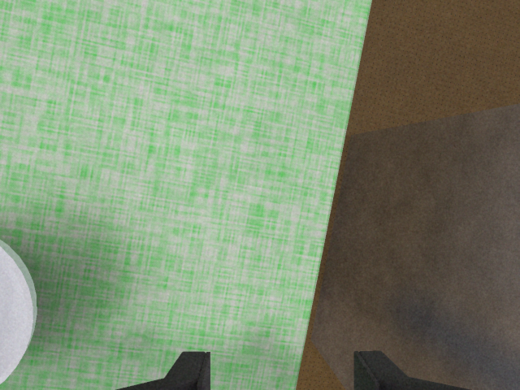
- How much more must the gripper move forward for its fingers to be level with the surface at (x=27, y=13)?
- 114 mm
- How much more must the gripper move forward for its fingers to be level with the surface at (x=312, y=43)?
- 141 mm
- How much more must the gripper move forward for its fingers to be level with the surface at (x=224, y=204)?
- 138 mm
